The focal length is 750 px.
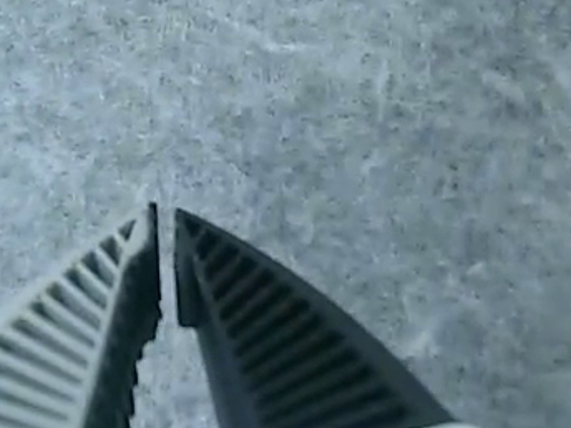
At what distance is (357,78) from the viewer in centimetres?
17.5

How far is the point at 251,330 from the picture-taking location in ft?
0.341

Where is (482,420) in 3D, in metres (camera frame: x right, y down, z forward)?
(0.045, 0.047, 0.179)

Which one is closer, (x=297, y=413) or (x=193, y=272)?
(x=297, y=413)

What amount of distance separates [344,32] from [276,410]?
0.109 m

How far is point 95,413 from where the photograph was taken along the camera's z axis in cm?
8.9

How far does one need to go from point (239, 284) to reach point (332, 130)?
0.071 metres

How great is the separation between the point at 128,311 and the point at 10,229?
0.231 feet

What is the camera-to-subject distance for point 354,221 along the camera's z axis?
17.6 centimetres

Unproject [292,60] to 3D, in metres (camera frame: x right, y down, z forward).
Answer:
(0.002, -0.036, 0.173)

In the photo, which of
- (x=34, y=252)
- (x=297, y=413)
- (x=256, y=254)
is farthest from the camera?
(x=34, y=252)

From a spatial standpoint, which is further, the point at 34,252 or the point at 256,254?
the point at 34,252

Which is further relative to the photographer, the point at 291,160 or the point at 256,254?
the point at 291,160

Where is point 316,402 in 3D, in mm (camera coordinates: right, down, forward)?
(3, 22, 90)

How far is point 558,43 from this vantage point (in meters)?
0.180

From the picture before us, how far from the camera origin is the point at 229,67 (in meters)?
0.172

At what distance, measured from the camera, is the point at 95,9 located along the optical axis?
169mm

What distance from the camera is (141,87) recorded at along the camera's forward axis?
0.170 meters

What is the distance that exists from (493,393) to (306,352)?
0.096 metres

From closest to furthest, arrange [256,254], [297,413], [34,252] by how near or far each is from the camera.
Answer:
[297,413]
[256,254]
[34,252]

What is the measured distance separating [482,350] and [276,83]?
7.8 cm

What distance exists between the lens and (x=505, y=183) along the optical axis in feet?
0.589
